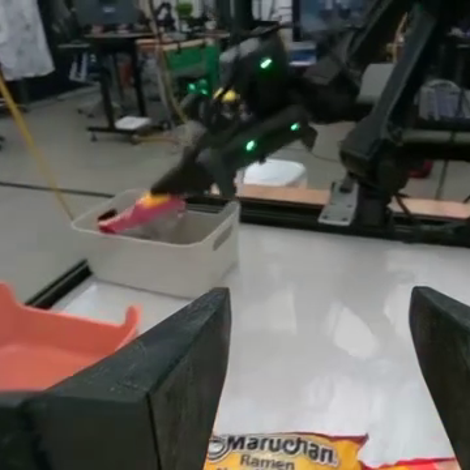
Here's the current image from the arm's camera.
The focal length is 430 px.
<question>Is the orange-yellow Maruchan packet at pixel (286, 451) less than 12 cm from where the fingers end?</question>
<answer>No.</answer>
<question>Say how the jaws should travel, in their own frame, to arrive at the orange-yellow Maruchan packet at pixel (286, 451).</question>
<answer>Left: 1.0 cm, then down: 18.7 cm, then forward: 13.3 cm.</answer>
